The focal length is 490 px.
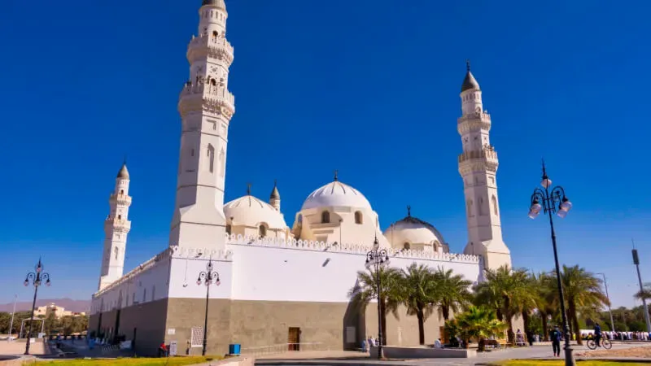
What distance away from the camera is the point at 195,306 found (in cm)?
2561

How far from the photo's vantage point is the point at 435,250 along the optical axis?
4150 cm

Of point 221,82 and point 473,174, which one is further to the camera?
point 473,174

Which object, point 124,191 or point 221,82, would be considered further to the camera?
point 124,191

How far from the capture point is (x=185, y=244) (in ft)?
86.2

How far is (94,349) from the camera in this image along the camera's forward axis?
33.8 meters

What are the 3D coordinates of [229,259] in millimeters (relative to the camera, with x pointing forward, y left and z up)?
(26922, 5331, -4206)

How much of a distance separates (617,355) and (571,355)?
7860 millimetres

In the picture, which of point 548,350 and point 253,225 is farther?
point 253,225

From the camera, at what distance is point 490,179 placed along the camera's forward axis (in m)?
39.8

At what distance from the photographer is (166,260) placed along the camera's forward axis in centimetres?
2638

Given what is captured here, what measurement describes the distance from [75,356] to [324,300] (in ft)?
47.9

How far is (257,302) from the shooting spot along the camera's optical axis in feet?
92.6

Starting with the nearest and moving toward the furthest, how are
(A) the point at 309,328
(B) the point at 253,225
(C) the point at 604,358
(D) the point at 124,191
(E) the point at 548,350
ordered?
(C) the point at 604,358 < (E) the point at 548,350 < (A) the point at 309,328 < (B) the point at 253,225 < (D) the point at 124,191

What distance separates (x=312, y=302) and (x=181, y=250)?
901 centimetres

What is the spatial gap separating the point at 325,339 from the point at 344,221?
395 inches

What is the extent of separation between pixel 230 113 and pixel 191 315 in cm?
1253

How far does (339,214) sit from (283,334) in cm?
1174

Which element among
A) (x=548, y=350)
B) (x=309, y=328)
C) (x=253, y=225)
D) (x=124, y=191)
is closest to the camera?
(x=548, y=350)

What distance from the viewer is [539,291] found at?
3353 centimetres

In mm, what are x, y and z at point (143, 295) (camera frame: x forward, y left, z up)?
(30438, 11368, -7044)

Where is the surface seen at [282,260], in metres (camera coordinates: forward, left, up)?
(29.81, 2.62, -4.76)

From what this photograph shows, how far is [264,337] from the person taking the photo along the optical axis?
27.9 m
